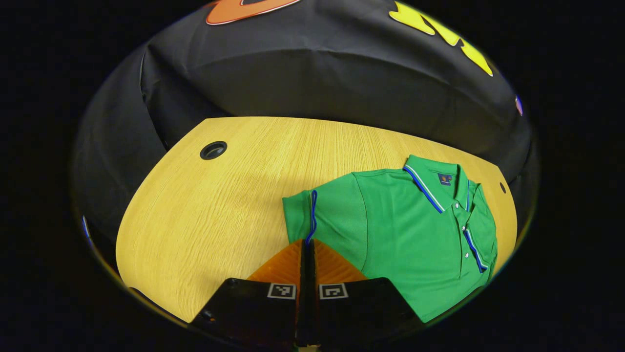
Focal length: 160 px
I'd like to know which is nearer the camera: the spot at pixel x=421, y=184 or the sleeve at x=312, y=215.
the sleeve at x=312, y=215

Tell me which of the spot at pixel x=387, y=72 and the spot at pixel x=437, y=218 is more distant from the lens.
the spot at pixel x=387, y=72

Of the spot at pixel x=255, y=226 and the spot at pixel x=326, y=291, which has the smaller depth?
the spot at pixel x=326, y=291

